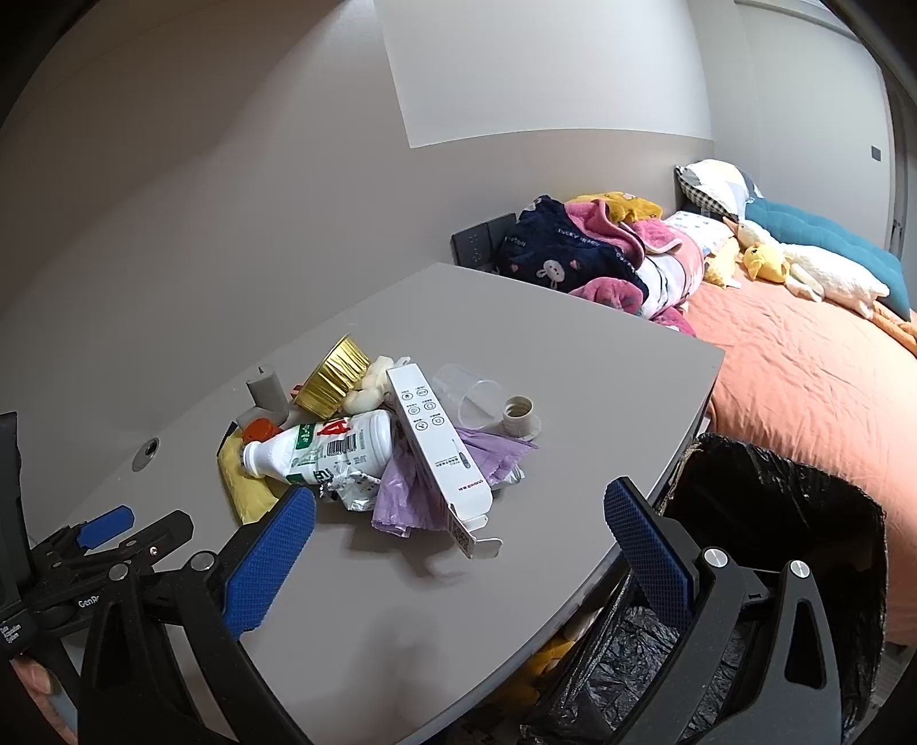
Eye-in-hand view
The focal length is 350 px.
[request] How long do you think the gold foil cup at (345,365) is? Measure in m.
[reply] around 0.067 metres
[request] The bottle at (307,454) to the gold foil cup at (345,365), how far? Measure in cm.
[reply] About 7.7 centimetres, straight-line.
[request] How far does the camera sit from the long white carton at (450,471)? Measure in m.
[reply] Its depth is about 0.201 metres.
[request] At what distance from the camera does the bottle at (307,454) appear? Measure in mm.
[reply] The camera is 256 millimetres from the bottle at (307,454).
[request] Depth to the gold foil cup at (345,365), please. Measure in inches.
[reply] Roughly 10.8 inches from the viewpoint.
